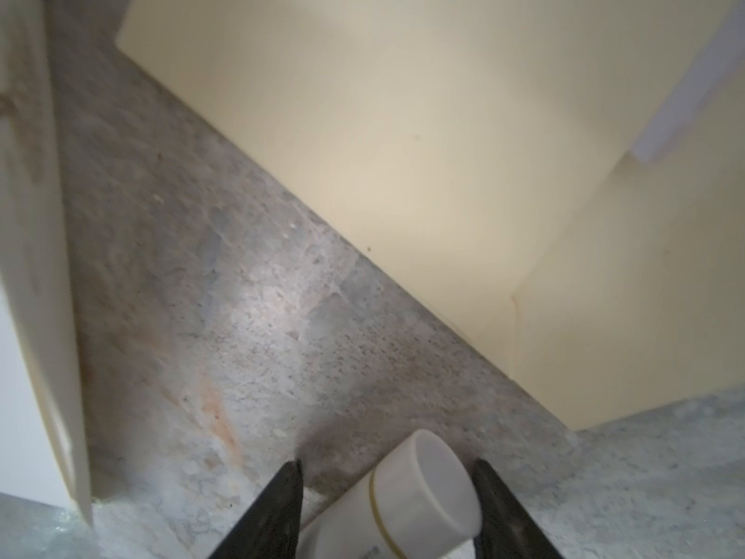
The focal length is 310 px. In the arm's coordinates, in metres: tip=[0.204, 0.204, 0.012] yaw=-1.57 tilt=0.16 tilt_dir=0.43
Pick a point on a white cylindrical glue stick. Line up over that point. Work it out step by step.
White cylindrical glue stick: at (424, 494)
Spot straight below the gripper: (375, 480)
Error right in the image ≈ 0.013 m
Error up in the image ≈ 0.015 m (as if seen from straight overhead; perspective puts the point's pixel below the landing spot)
Image right, in the arm's axes = (cos(yaw), sin(yaw)) = (cos(-1.57), sin(-1.57)) = (0.001, -1.000)
Image up, in the arm's axes = (-sin(yaw), cos(yaw)) = (1.000, 0.001)
Move = error right × image right + error up × image up = 0.013 × (0.001, -1.000) + 0.015 × (1.000, 0.001) = (0.015, -0.013) m
New position = tip + move = (0.204, 0.204) + (0.015, -0.013) = (0.219, 0.191) m
Length of the move = √(0.015² + (-0.013)²) = 0.01985 m
Already lined up (within 0.02 m)? 0.01985 < 0.02, so yes
